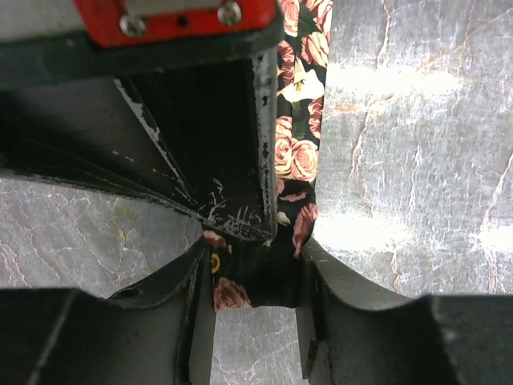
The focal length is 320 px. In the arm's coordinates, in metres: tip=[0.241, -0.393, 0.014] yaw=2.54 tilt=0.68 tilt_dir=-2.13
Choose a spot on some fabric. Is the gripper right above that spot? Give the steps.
Fabric: pixel (253, 273)
Going straight down, the gripper lands at: (257, 233)
Gap right in the image ≈ 0.001 m
Gap up in the image ≈ -0.002 m
Image right, in the arm's axes = (cos(yaw), sin(yaw)) = (cos(2.54), sin(2.54)) = (-0.824, 0.566)
Image up, in the arm's axes = (-sin(yaw), cos(yaw)) = (-0.566, -0.824)
Move = gap right * image right + gap up * image up = 0.001 * (-0.824, 0.566) + (-0.002) * (-0.566, -0.824) = (0.000, 0.002) m
Goal = tip + move = (0.241, -0.393) + (0.000, 0.002) = (0.241, -0.391) m
Length of the move = sqrt(0.000^2 + 0.002^2) = 0.002 m
Lined up (within 0.02 m)? 0.002 < 0.02, so yes
